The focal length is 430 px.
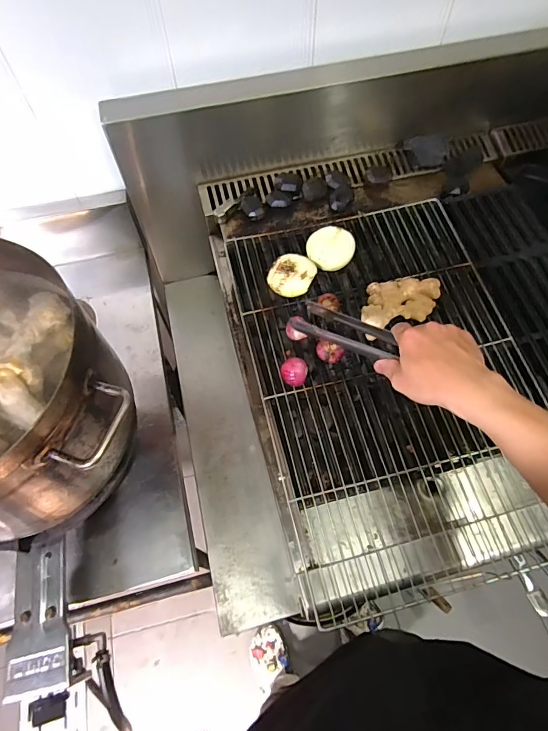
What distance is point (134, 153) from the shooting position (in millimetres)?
921

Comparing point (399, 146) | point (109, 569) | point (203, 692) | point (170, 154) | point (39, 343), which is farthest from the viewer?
point (203, 692)

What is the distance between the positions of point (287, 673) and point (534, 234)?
1.180 m

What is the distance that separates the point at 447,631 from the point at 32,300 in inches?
53.11

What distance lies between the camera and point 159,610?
1.243m

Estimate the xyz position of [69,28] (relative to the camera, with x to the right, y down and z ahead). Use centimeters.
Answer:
(-31.0, -51.1, 64.5)

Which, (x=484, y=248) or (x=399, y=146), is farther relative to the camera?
(x=399, y=146)

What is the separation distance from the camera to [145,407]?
0.806 meters

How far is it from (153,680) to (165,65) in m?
1.467

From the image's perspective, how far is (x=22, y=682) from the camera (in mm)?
549

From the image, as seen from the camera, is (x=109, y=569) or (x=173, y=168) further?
(x=173, y=168)

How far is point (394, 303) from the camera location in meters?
0.654

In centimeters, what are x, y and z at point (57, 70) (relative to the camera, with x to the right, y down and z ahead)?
(-34.4, -46.8, 67.5)

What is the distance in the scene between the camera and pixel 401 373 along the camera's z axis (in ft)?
1.488

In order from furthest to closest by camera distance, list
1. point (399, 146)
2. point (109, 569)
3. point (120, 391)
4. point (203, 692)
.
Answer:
point (203, 692)
point (399, 146)
point (109, 569)
point (120, 391)

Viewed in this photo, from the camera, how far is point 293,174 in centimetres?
81.6

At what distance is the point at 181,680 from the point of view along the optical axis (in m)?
1.178

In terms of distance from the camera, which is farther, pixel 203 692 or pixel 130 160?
pixel 203 692

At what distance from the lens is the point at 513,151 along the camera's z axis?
2.828ft

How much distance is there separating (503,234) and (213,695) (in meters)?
1.323

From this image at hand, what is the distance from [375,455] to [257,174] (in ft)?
1.931

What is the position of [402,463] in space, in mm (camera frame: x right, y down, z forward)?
(176, 135, 585)

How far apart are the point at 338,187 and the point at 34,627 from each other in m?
0.848
